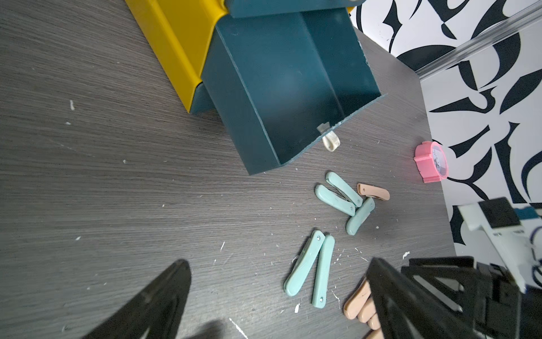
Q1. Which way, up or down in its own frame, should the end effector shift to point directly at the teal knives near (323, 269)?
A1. down

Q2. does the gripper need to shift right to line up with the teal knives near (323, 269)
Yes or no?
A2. yes

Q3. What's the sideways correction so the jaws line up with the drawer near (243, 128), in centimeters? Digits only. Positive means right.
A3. -2.7

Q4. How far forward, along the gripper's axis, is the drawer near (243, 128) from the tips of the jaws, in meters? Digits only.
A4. 0.090

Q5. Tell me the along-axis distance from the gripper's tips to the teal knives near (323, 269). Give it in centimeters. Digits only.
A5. 12.8

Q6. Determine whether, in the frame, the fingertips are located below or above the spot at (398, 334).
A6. above

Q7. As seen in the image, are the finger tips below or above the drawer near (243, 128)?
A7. below

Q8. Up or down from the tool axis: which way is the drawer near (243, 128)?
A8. up

